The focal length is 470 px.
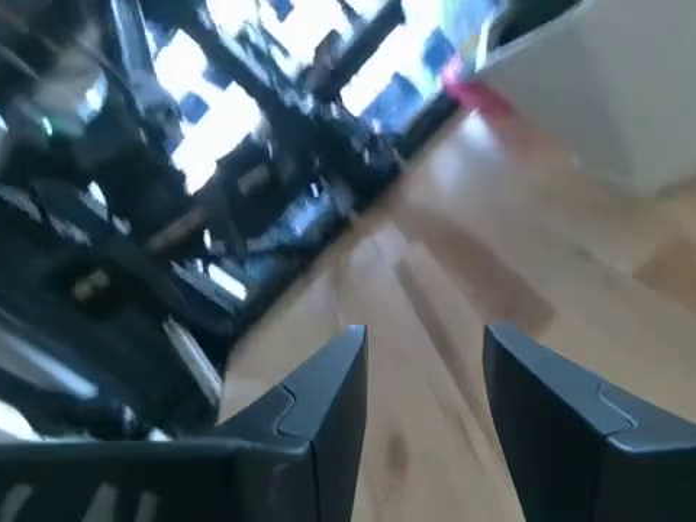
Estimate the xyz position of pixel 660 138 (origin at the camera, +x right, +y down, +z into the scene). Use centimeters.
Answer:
(18.4, -7.2, 26.2)

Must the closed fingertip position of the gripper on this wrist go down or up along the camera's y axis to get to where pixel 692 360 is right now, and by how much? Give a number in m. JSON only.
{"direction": "down", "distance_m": 0.028}

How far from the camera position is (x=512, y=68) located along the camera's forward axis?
0.877 feet

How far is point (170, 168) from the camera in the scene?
38.7cm

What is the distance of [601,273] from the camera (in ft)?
0.941

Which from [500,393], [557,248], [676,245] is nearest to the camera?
[500,393]

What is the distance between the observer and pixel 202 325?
2.459ft

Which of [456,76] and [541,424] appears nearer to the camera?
[541,424]

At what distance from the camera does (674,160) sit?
269mm

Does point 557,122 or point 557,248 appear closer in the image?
point 557,122

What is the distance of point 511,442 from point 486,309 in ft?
0.907

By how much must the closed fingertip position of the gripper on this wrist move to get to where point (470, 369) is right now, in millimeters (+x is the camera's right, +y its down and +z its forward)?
(67, 57, 218)

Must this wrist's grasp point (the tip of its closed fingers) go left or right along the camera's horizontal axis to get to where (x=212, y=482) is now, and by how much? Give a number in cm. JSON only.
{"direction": "left", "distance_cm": 3.0}

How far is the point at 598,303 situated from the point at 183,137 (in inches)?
13.04

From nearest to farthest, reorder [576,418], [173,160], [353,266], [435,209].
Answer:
1. [576,418]
2. [173,160]
3. [435,209]
4. [353,266]

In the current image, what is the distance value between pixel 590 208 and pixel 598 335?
0.372 feet

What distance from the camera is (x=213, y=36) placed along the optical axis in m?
0.619

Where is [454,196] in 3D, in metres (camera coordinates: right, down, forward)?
(0.119, -0.071, 0.514)

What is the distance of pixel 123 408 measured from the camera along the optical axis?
2.712ft

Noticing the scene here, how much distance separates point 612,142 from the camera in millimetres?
276

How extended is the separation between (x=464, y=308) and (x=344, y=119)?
16.22 inches

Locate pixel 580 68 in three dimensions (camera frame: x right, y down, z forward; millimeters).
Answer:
(124, -102, 241)

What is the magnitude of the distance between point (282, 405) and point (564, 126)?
28.8cm

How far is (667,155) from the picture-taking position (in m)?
0.268

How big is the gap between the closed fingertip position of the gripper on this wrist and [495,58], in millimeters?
224

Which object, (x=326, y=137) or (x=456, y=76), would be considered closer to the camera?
(x=456, y=76)

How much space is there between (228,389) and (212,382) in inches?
1.44
